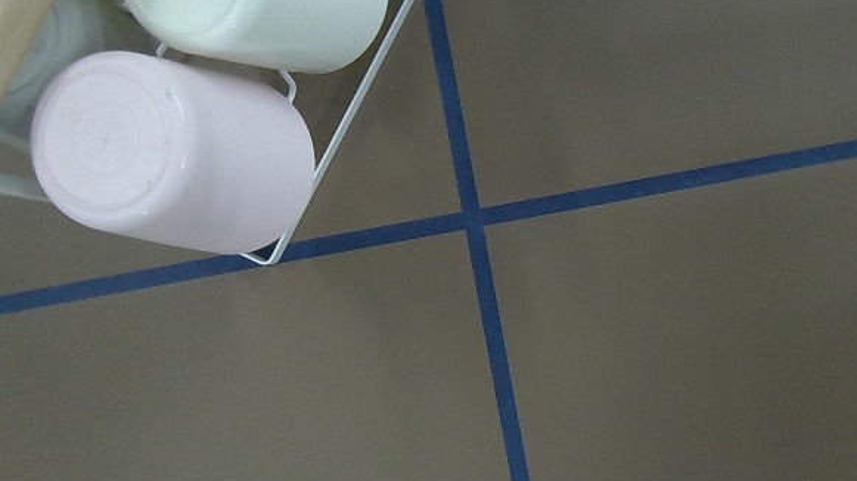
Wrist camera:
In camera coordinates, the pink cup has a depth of 21 cm.
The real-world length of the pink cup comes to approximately 10 cm.
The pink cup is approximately 6 cm in width.
